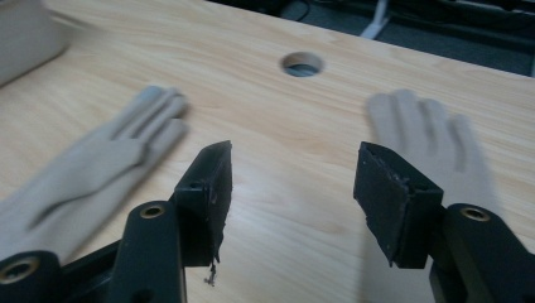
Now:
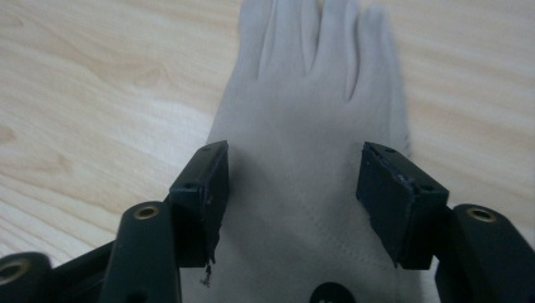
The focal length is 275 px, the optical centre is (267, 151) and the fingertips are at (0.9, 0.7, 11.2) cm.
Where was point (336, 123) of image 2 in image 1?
[449, 185]
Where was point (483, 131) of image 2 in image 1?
out of view
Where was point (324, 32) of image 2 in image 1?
[435, 127]
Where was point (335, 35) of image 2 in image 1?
[441, 130]
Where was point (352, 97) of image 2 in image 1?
[461, 170]
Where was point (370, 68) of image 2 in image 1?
[470, 153]
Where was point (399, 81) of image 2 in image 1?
[486, 160]
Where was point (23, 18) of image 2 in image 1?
[218, 102]
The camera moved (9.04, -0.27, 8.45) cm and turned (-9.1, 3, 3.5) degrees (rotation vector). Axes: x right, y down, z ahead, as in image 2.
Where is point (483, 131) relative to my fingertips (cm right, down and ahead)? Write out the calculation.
Same point in image 1: out of view, so can't triangulate
Depth by eye ≈ 12.7 cm
Right of the camera = (x − centre x) × depth / focal length = (483 − 267) × 12.7 / 275 = 10.0 cm
Down from the camera = (y − centre y) × depth / focal length = (131 − 151) × 12.7 / 275 = -0.9 cm
From the fingertips = (right, down, depth) − fingertips = (10.0, -0.9, 12.7) − (0.9, 0.7, 11.2) = (9.1, -1.6, 1.5) cm
Is that point where the fingertips would close? no
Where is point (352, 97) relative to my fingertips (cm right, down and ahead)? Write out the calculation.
Same point in image 1: (461, 170)
Lens distortion: small
Corrected for the turn = (461, 170) rotated by (9.1, -3, -3.5) degrees = (441, 115)
Shift in x = 441 − 352 = 89 px
Pixels from centre = 441 − 267 = 174 px
Depth = (focal length × move right − pixels from centre × move ahead) / shift = (275 × 9.04 − 174 × 8.45) / 89 = (2486 − 1470.3) / 89 = 1015.7 / 89 = 11.4 cm
Right of the camera = (x − centre x) × depth / focal length = (352 − 267) × 11.4 / 275 = 3.5 cm
Down from the camera = (y − centre y) × depth / focal length = (97 − 151) × 11.4 / 275 = -2.2 cm
From the fingertips = (right, down, depth) − fingertips = (3.5, -2.2, 11.4) − (0.9, 0.7, 11.2) = (2.6, -2.9, 0.2) cm
Is that point where the fingertips would close? no
